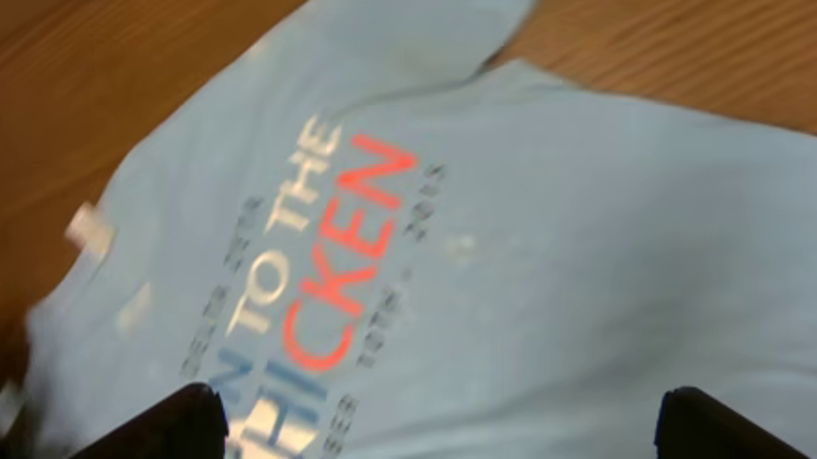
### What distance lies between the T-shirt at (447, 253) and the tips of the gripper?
0.362 metres.

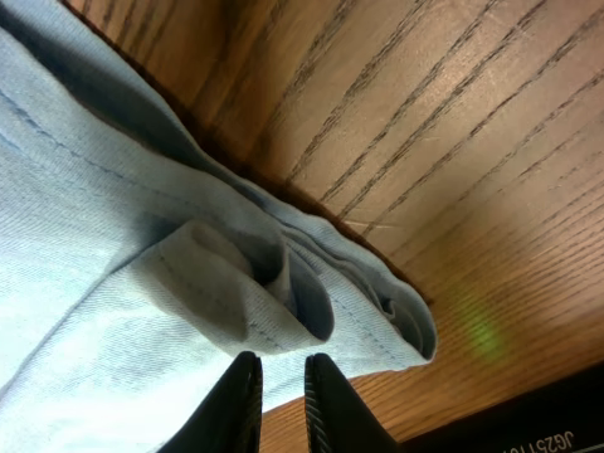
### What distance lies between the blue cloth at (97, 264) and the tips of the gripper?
0.063 metres.

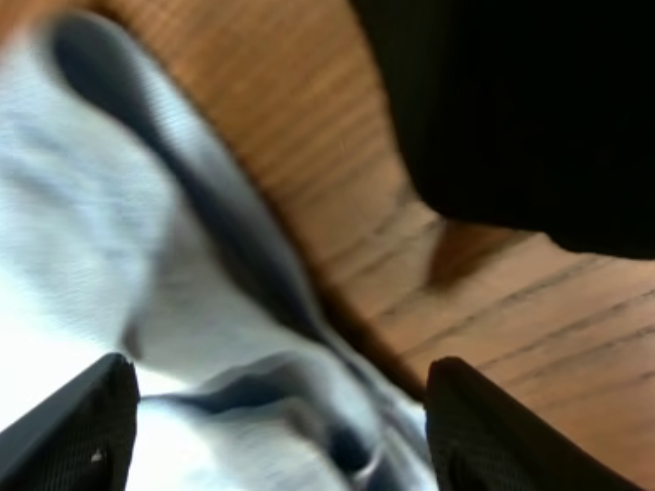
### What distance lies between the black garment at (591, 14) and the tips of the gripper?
0.073 metres.

